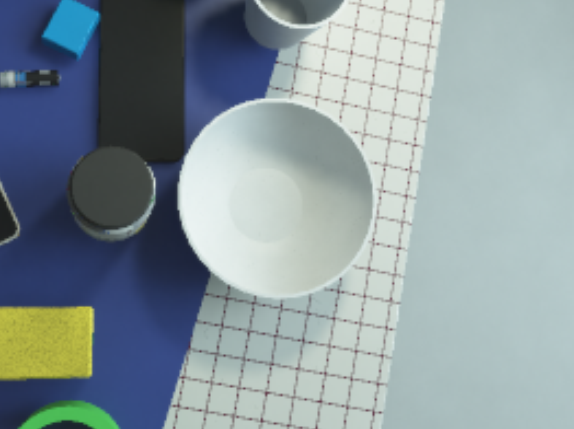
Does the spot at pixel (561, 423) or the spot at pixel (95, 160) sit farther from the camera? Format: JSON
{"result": "spot at pixel (561, 423)"}
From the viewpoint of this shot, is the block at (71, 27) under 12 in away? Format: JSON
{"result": false}
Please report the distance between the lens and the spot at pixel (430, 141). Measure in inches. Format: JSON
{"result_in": 59.7}
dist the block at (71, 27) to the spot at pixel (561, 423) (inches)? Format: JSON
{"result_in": 45.3}
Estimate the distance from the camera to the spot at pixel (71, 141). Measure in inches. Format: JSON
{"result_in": 29.0}
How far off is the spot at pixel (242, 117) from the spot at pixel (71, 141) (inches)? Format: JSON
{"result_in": 6.0}
